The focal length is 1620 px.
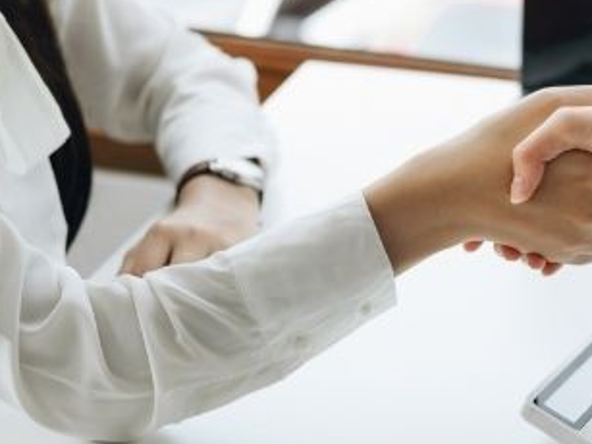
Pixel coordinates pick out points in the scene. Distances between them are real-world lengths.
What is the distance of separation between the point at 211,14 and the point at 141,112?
24.0 inches

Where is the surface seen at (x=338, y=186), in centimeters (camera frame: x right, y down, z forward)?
(4, -3, 145)

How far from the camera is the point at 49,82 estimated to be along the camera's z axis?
54.4 inches

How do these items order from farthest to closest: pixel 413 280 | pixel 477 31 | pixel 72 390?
pixel 477 31 → pixel 413 280 → pixel 72 390

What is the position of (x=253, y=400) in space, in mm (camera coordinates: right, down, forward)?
(-30, 125, 1138)

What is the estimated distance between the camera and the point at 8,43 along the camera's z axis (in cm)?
127

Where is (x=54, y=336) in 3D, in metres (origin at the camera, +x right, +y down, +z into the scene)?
(-0.15, 0.07, 1.06)

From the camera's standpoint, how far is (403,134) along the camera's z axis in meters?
1.55

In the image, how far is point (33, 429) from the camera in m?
1.10

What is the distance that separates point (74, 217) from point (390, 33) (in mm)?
740

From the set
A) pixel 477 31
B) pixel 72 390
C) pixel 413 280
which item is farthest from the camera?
pixel 477 31

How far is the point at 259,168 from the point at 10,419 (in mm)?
397

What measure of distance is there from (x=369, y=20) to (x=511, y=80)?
0.43 meters

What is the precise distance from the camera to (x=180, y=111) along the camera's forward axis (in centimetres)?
150

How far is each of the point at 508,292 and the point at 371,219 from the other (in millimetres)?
208

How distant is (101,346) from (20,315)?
2.2 inches

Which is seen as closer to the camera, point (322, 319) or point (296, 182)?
point (322, 319)

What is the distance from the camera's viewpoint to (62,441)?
1.09 metres

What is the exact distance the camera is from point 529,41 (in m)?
1.51

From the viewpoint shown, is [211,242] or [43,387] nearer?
[43,387]

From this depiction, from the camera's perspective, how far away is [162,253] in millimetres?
1294

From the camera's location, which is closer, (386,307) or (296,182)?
(386,307)

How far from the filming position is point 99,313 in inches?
42.6
